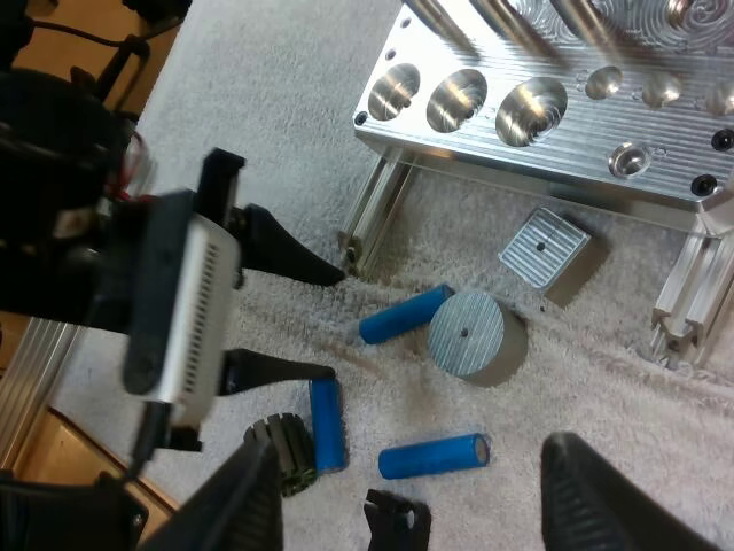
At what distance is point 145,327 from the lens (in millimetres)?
291

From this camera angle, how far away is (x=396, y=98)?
17.59 inches

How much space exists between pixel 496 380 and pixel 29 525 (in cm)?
33.9

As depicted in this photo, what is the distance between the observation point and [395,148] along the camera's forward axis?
1.451 feet

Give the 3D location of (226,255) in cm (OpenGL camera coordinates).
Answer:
(-6.5, 1.4, -30.6)

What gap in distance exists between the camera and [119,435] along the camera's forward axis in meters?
0.597

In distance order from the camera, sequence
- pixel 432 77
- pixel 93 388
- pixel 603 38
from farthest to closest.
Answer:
pixel 93 388, pixel 432 77, pixel 603 38

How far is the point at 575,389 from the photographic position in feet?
1.212

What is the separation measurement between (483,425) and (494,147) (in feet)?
0.507

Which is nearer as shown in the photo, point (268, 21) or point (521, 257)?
point (521, 257)

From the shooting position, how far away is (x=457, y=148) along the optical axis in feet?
1.301

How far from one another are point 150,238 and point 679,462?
262mm

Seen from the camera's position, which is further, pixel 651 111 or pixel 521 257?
pixel 521 257

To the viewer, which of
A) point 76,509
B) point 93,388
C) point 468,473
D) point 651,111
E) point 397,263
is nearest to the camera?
point 651,111

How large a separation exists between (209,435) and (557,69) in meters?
0.354

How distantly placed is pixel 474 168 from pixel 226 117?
0.333m

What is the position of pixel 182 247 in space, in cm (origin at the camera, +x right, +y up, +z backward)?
(-8.0, 1.7, -29.1)

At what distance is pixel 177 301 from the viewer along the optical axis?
0.285 meters

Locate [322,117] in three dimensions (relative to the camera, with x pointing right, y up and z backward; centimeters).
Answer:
(-4.3, 13.8, -56.8)

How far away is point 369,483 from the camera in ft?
1.406

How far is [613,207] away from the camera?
1.158 ft

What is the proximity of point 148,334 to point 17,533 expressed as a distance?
28.3 cm

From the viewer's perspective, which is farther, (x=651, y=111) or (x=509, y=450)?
(x=509, y=450)
